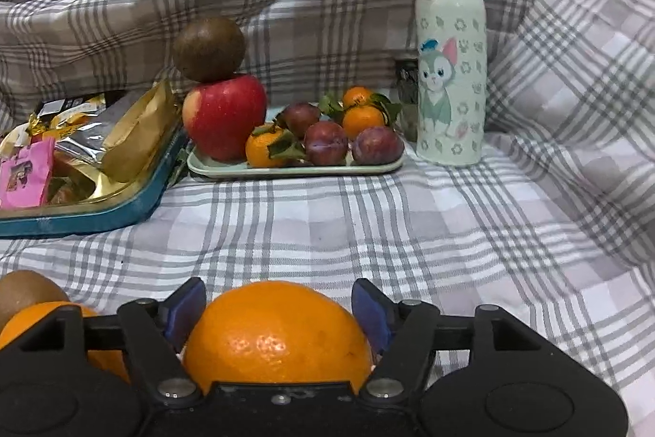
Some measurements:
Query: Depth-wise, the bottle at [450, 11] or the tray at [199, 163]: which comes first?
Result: the bottle
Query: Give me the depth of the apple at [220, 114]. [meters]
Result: 0.283 meters
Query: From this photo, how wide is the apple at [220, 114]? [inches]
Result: 2.8 inches
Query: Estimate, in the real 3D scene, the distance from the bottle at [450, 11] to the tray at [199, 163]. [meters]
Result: 0.250 meters
